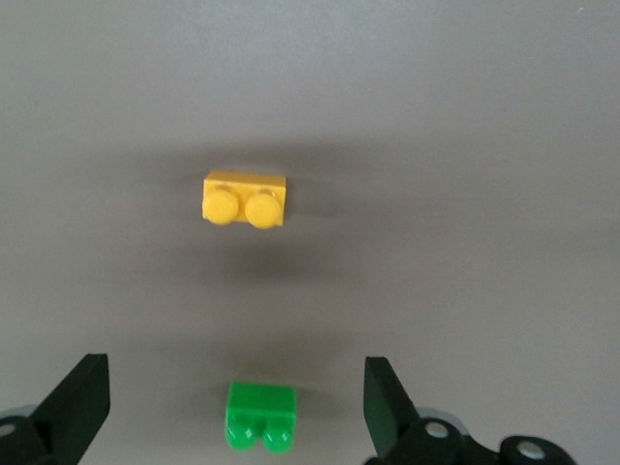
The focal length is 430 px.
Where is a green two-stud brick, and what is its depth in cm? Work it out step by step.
Position in the image: (260, 411)
Endpoints: (225, 415), (295, 419)
Span in the image = √((295 − 225)² + (419 − 415)²) = 70 px
Physical span ≈ 6.2 cm
Depth = focal length × physical span / span in the image = 430 × 6.2 / 70 = 38.1 cm
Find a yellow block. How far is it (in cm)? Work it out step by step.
Position in the image: (241, 197)
Endpoints: (203, 196), (283, 203)
Span in the image = √((283 − 203)² + (203 − 196)²) = 80 px
Physical span ≈ 6.0 cm
Depth = focal length × physical span / span in the image = 430 × 6.0 / 80 = 32.2 cm
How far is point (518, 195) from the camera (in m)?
0.361
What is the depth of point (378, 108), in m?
0.345
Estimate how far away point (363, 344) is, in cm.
40.3
